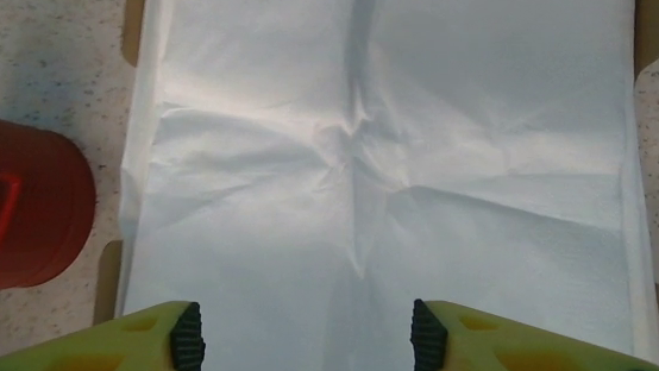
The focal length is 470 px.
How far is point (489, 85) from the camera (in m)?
0.183
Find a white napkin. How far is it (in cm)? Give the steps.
Pixel: (390, 121)
Endpoints: (123, 189), (636, 157)
Size in the image = sqrt((636 - 123)**2 + (189 - 157)**2) = 514 px
True size ~ 20.9 cm
Distance = focal length * true size / size in the image = 470 * 20.9 / 514 = 19.1 cm
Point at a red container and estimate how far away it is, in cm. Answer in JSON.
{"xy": [5, 188], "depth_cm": 19.6}
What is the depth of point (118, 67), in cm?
27.4
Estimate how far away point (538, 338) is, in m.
0.071
